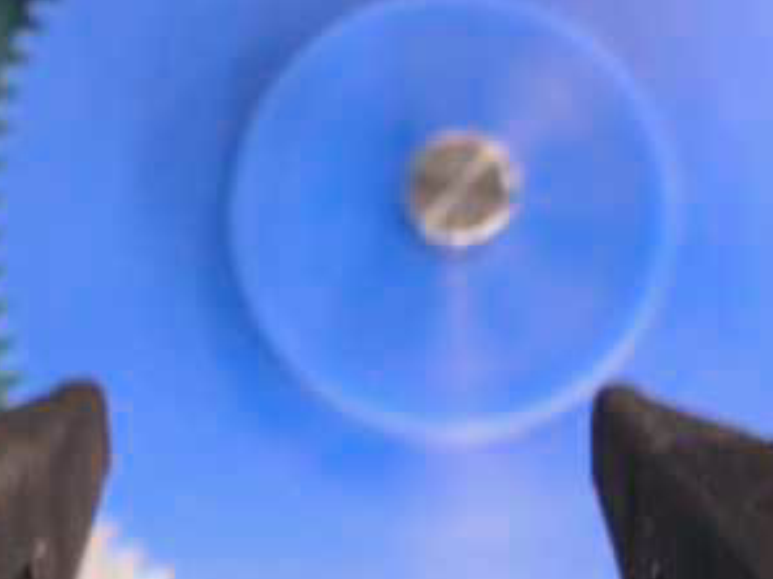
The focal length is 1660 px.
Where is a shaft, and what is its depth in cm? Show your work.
Pixel: (460, 186)
Endpoints: (460, 131), (460, 246)
Span in pixels = 246 - 131 = 115 px
Real span ≈ 1.4 cm
Distance from the camera = focal length × real span / span in pixels = 1660 × 1.4 / 115 = 20.2 cm
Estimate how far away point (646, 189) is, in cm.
20.4
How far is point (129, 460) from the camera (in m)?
0.211
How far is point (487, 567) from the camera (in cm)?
20.9
